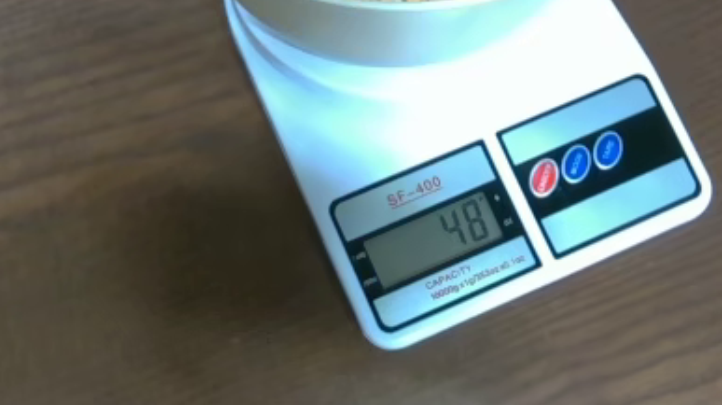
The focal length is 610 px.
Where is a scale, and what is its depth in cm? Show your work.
Position in the image: (491, 167)
Opposite edges: (297, 178), (630, 32)
Apparent size = √((630 − 297)² + (178 − 32)²) = 364 px
True size ≈ 15.0 cm
Depth = focal length × true size / apparent size = 610 × 15.0 / 364 = 25.1 cm
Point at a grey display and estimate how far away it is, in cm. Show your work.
Position in the image: (454, 228)
Opposite edges: (374, 264), (492, 213)
Apparent size = √((492 − 374)² + (264 − 213)²) = 129 px
True size ≈ 5.0 cm
Depth = focal length × true size / apparent size = 610 × 5.0 / 129 = 23.6 cm
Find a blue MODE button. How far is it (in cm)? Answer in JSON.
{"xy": [607, 150], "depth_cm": 24.0}
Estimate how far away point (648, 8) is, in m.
0.276
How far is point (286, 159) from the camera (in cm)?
26.2
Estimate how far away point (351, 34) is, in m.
0.180
